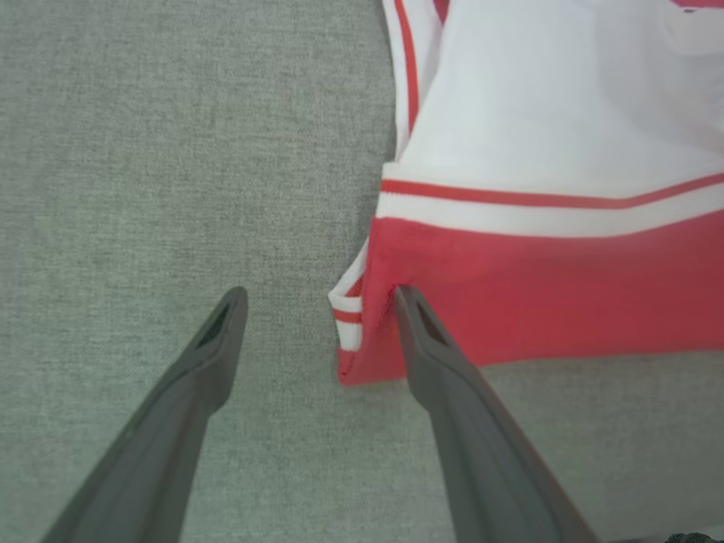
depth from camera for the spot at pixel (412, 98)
I'd say 5 inches.
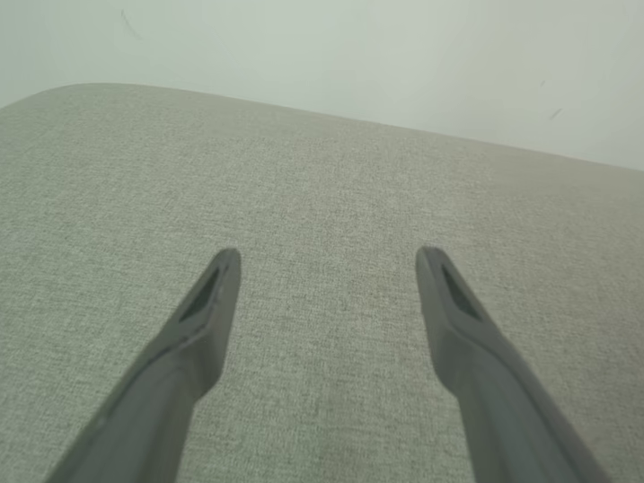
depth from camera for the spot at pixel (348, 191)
I'd say 12 inches.
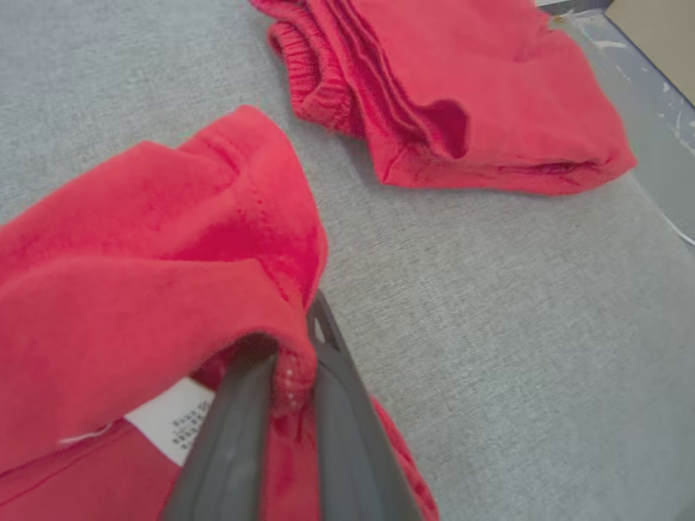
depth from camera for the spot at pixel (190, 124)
I'd say 6 inches.
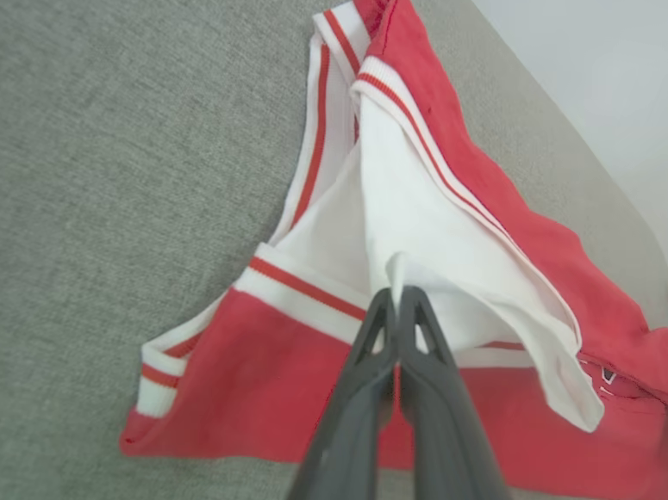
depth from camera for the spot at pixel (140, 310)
I'd say 5 inches.
